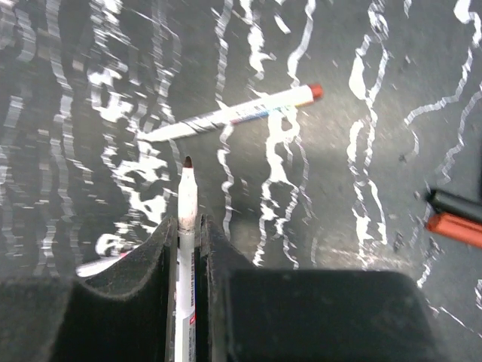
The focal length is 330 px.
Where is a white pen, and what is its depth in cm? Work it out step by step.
Location: (300, 96)
Edge pixels: (141, 140), (321, 89)
Size in pixels = √((321 − 141)² + (140 − 89)²) = 187 px
Physical size ≈ 13.6 cm
Depth = focal length × physical size ÷ size in pixels = 330 × 13.6 ÷ 187 = 24.0 cm
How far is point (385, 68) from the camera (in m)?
0.213
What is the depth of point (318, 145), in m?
0.227
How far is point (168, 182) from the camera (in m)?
0.254
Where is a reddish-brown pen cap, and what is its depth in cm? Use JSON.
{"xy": [446, 224], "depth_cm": 20.4}
